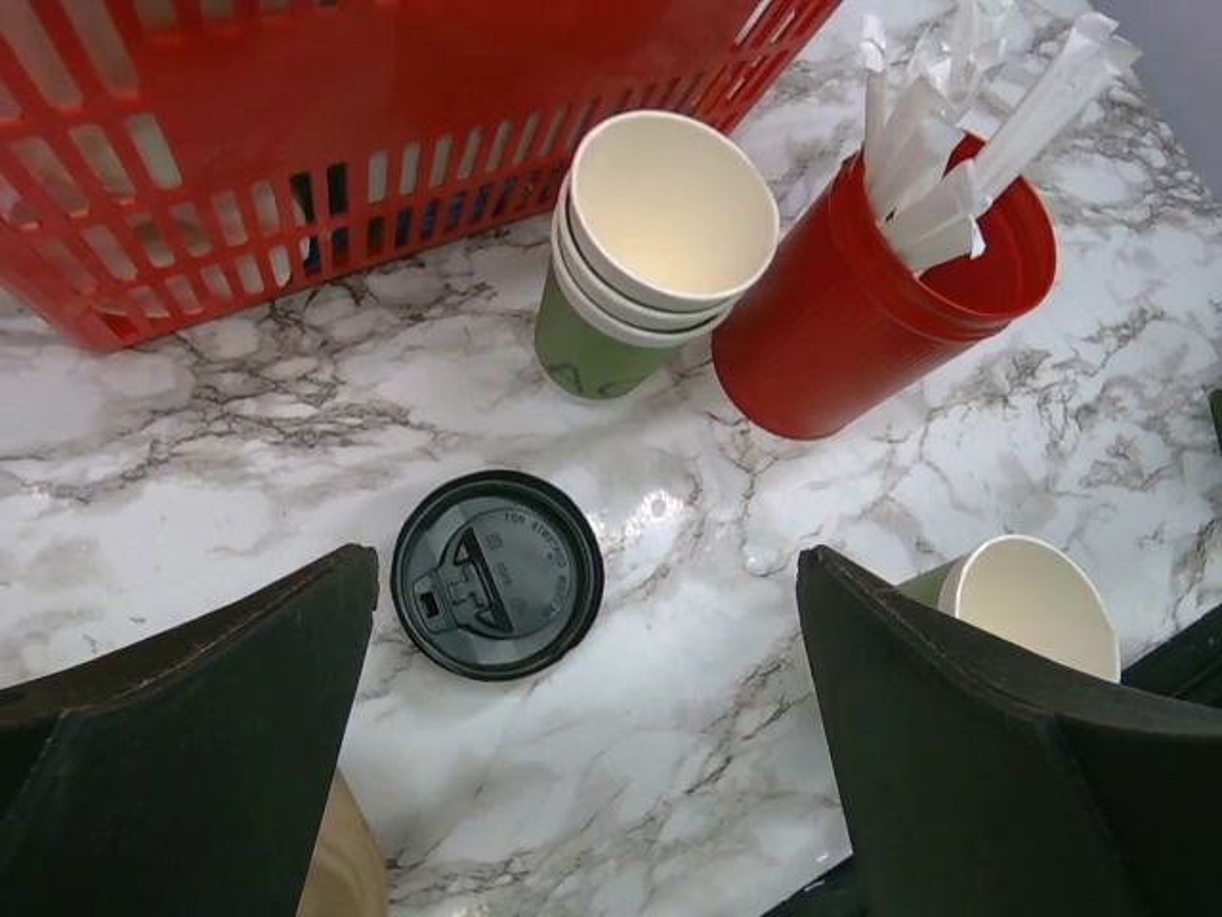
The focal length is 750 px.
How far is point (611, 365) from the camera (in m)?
0.35
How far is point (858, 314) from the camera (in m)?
0.34
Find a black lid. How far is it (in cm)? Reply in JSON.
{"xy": [499, 562], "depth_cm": 33.6}
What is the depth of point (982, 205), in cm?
24.5
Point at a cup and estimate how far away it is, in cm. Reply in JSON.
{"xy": [673, 211], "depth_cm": 31.1}
